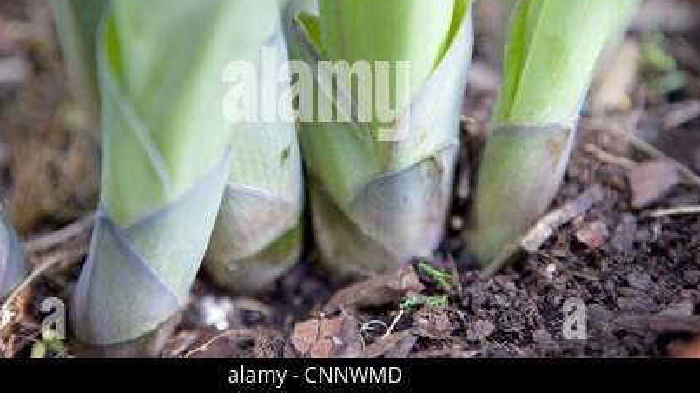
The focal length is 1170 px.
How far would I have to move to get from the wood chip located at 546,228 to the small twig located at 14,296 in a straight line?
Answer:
10.5 cm.
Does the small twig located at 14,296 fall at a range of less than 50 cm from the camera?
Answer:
Yes.
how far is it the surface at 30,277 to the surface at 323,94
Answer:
7.0 cm.
